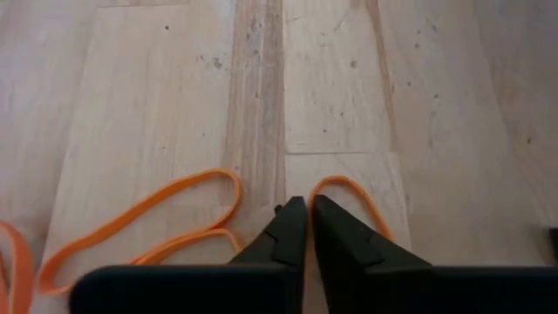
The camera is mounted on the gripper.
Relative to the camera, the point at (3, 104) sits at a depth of 120mm.
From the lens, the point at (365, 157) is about 112mm away.
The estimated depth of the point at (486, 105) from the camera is 118mm.
